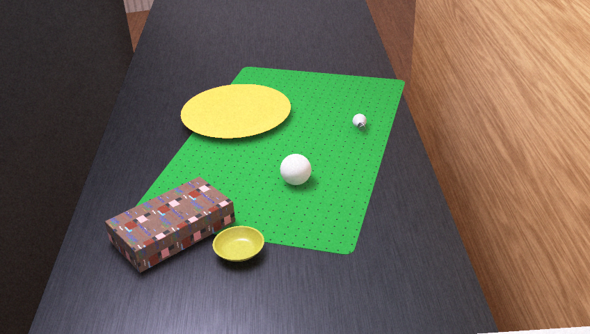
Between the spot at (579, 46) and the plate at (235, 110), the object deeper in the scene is the plate at (235, 110).
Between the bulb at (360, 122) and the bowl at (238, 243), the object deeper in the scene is the bulb.
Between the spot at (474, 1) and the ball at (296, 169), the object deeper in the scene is the spot at (474, 1).
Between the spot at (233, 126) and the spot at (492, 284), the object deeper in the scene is the spot at (492, 284).
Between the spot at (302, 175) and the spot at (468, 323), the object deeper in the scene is the spot at (302, 175).
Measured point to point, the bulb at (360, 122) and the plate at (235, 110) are 27.0 centimeters apart.
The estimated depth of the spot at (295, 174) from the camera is 109.8 centimeters.
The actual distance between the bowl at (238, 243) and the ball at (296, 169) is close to 17.4 centimeters.
